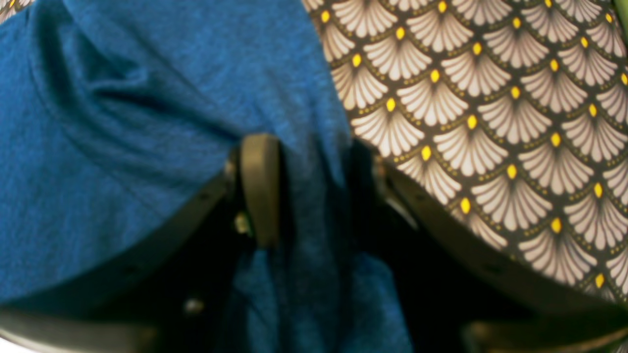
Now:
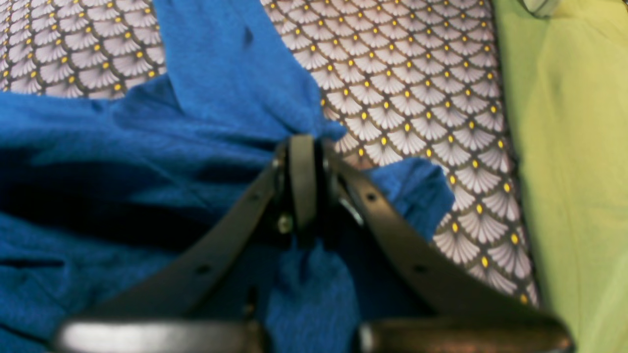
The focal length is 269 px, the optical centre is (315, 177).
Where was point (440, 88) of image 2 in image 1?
[540, 185]
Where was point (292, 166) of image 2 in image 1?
on the gripper
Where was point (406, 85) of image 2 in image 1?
[465, 184]
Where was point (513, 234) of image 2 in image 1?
out of view
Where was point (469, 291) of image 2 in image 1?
on the gripper
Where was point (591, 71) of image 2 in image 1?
out of view
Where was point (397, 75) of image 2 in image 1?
[446, 158]
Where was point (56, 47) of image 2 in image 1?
out of view
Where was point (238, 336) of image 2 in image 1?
on the gripper
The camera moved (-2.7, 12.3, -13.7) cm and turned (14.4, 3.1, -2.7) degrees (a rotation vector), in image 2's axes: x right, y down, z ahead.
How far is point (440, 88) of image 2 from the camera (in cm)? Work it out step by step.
Same point in image 1: (540, 185)
Lens distortion: small
With the camera's turn undone = (540, 185) rotated by (-14.4, -3.1, 2.7) degrees = (523, 263)
Shift in y = 263 − 88 = 175 px
Pixels from centre = 263 − 177 = 86 px
Depth = (focal length × move down − pixels from centre × move ahead) ÷ shift = (269 × 12.3 − 86 × (-13.7)) ÷ 175 = (3308.7 − (-1178.2)) ÷ 175 = 4486.9 ÷ 175 = 25.6 cm
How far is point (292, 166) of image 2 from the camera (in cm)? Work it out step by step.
Same point in image 1: it moves with the camera, so can't triangulate
Depth by eye ≈ 10.2 cm
